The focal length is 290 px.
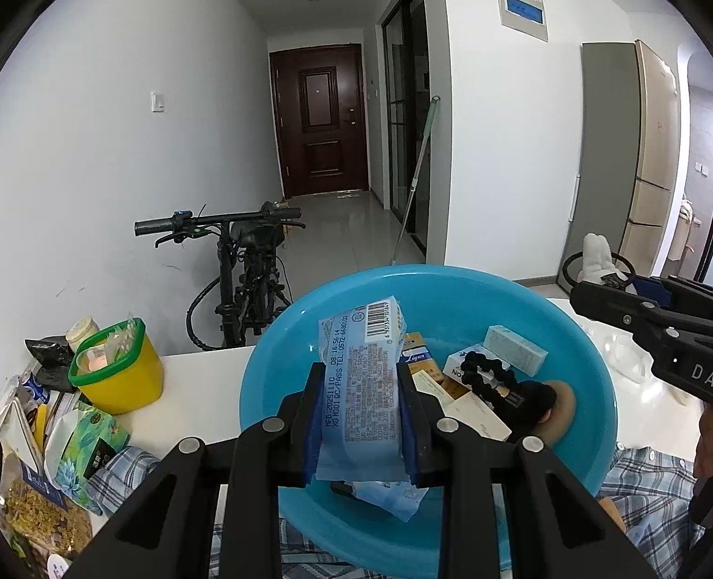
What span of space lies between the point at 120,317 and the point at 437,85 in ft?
5.615

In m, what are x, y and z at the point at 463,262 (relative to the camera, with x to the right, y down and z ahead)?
(0.635, -0.163, 1.595)

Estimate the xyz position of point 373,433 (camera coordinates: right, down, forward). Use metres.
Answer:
(0.006, 0.054, 0.096)

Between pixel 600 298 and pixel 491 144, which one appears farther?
pixel 491 144

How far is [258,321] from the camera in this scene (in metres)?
1.243

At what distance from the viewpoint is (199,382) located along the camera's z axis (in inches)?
13.34

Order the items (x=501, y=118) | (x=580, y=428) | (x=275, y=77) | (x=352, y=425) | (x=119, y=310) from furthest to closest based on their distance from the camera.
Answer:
(x=275, y=77)
(x=501, y=118)
(x=119, y=310)
(x=580, y=428)
(x=352, y=425)

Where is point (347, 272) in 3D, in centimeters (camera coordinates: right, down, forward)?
(-6.8, -12.4, 208.8)

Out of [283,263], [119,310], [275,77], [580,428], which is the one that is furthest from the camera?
[275,77]

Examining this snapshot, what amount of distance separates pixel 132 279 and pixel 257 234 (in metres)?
0.527

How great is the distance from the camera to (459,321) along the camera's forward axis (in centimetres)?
35.8

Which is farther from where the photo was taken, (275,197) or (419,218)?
(275,197)

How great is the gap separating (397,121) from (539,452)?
2909 millimetres

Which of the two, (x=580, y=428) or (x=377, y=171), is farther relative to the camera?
(x=377, y=171)

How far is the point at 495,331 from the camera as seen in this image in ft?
1.014

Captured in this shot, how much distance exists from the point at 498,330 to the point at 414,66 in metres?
2.320

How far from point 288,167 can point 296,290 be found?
2492 millimetres

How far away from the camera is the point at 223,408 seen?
0.998 feet

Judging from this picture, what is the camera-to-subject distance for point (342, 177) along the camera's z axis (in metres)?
3.825

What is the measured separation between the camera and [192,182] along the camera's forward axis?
115.4cm

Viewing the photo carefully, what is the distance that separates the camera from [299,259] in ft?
7.655

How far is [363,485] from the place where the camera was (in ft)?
0.502

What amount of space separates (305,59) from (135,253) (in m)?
3.603
